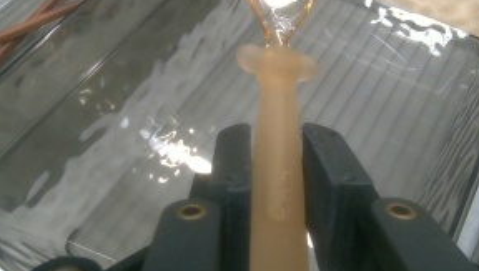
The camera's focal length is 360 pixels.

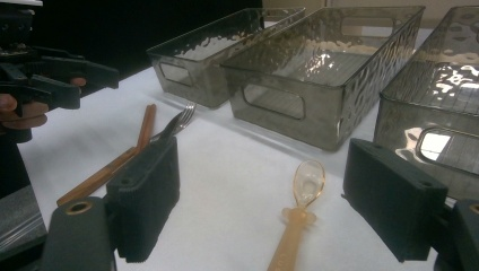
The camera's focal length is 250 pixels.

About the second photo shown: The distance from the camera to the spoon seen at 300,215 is 19.8 cm.
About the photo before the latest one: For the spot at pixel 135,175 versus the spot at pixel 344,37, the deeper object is the spot at pixel 344,37.
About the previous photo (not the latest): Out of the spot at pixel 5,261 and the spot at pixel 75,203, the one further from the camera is the spot at pixel 75,203.
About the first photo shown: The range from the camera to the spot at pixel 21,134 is 14.4 cm.
